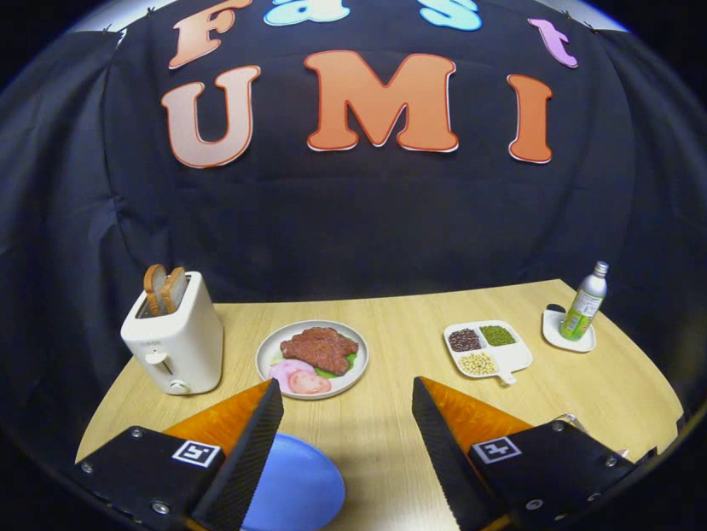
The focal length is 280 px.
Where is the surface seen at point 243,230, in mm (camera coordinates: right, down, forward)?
(-286, -107, 685)

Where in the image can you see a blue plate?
(298,489)

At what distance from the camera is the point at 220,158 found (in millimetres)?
592

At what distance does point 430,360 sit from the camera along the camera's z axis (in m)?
0.441

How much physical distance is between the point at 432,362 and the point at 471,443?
0.393 metres

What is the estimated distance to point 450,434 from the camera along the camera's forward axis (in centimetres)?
8.3

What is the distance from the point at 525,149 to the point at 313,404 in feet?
2.639

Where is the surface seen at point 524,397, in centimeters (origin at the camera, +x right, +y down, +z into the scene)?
(27.2, 23.7, 33.4)

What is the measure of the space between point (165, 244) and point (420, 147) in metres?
0.788

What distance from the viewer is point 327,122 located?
1.799 feet

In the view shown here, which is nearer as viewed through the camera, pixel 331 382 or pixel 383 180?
pixel 331 382

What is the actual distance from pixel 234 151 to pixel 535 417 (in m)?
0.856

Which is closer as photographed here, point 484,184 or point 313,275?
point 484,184

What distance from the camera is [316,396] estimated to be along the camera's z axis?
1.172 ft

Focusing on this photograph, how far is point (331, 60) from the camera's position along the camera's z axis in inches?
18.18

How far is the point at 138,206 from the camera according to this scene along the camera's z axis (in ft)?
2.105

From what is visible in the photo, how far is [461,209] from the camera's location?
0.658 m

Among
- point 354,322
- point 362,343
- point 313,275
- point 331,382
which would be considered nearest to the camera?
point 331,382
